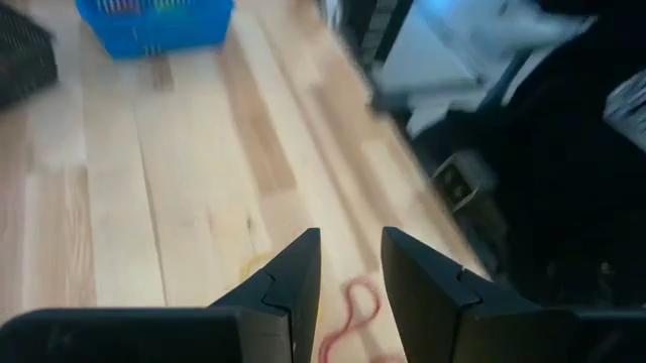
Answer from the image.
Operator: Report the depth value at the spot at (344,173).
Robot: 34.7 cm.
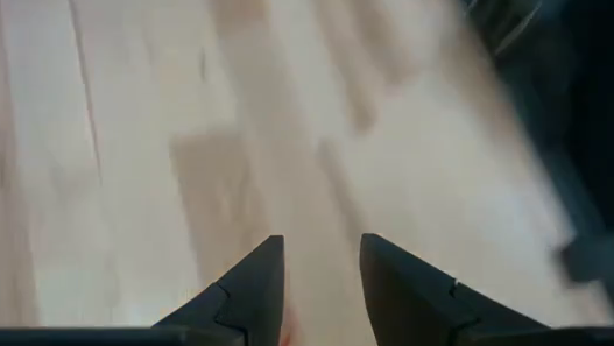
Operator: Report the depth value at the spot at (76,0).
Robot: 26.3 cm.
